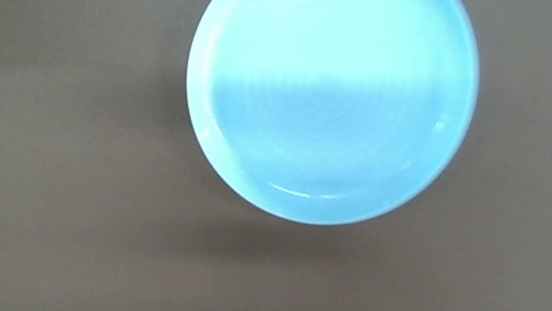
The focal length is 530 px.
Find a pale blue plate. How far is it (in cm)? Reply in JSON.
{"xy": [331, 79], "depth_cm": 35.0}
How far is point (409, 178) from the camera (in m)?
0.363
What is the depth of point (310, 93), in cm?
35.4
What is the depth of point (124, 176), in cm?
38.3
